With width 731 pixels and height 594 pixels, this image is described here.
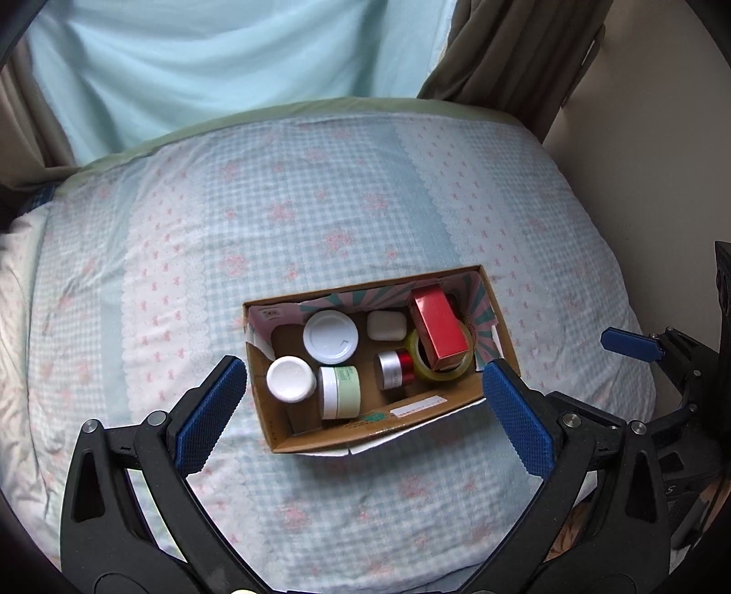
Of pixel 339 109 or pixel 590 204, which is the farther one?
pixel 590 204

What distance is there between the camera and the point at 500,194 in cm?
54.3

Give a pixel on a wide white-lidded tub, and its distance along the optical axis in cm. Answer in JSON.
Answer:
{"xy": [331, 336], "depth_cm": 33.7}

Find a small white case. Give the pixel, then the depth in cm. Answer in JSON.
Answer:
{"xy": [386, 326], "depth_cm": 39.1}

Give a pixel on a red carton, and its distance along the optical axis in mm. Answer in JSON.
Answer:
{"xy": [438, 328], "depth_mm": 322}

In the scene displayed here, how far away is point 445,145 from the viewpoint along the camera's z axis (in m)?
0.576

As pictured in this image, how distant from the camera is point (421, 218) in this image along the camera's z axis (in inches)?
19.12

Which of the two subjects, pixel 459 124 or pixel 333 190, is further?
pixel 459 124

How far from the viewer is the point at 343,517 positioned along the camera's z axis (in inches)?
10.99

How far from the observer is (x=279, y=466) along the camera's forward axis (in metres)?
0.303

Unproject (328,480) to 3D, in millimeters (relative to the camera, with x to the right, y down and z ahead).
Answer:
(-49, 269, 303)

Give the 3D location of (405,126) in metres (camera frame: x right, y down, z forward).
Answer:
(0.091, -0.353, 0.579)

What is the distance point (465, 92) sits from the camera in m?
0.655

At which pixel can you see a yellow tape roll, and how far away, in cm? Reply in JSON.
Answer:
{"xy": [450, 375], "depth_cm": 35.2}

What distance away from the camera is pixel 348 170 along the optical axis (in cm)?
50.5

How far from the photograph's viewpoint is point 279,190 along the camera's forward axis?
46.9 cm

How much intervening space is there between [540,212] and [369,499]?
25.63 inches

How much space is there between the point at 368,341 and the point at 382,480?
8.09 inches

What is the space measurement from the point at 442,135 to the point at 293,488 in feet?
2.436

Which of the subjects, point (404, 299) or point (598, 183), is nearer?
point (404, 299)

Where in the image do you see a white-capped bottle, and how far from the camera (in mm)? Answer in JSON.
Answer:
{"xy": [291, 378], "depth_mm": 262}

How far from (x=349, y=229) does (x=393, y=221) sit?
7.8 cm

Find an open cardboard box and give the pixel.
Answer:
(319, 433)
